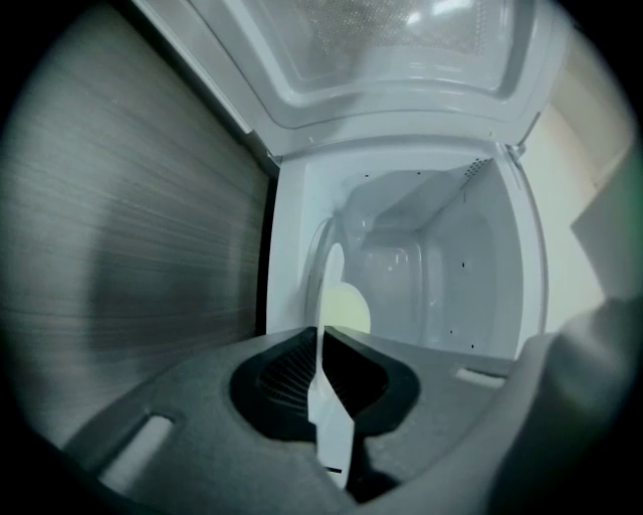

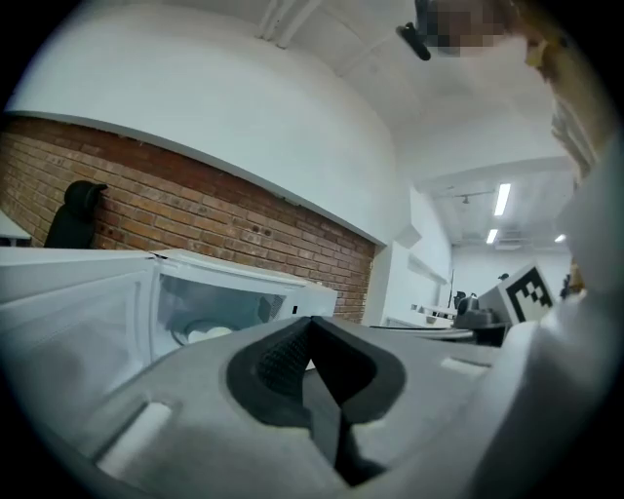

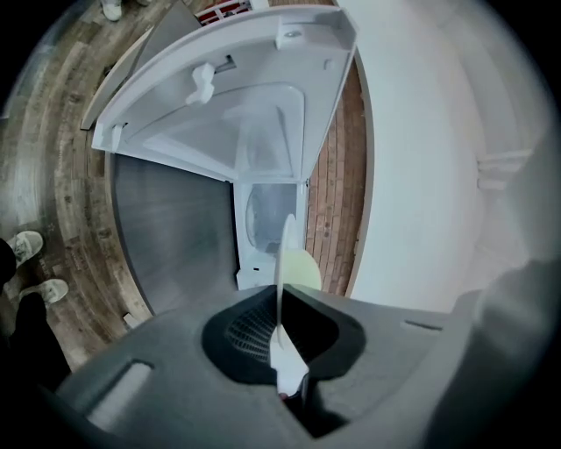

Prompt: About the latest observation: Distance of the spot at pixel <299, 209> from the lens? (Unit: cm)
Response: 41.0 cm

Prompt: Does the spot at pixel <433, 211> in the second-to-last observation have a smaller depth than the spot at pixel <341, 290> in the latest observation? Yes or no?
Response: no

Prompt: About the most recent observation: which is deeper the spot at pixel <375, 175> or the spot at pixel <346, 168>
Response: the spot at pixel <346, 168>

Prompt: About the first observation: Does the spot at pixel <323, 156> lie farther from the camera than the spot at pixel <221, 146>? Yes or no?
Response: yes

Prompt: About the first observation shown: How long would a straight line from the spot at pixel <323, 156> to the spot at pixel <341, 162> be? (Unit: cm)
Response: 1.8 cm

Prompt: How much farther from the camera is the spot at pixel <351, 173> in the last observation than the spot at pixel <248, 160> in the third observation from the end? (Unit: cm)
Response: 68.2 cm

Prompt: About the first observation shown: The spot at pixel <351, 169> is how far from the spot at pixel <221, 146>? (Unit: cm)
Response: 11.6 cm

